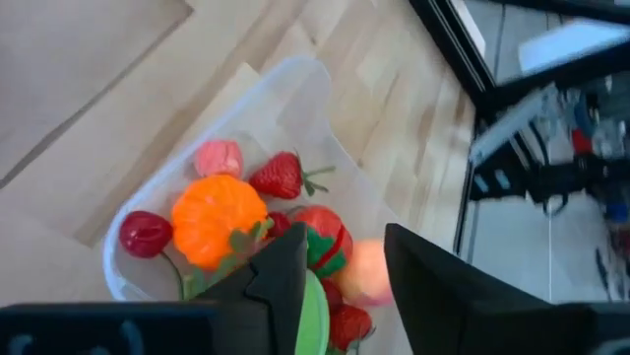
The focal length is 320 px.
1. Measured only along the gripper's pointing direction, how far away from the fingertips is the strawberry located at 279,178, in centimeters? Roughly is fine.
That'd be 10 cm.
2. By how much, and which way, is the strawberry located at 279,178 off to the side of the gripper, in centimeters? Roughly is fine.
For the strawberry located at 279,178: 4 cm left.
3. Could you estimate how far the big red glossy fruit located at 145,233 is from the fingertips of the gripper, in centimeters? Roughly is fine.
roughly 10 cm
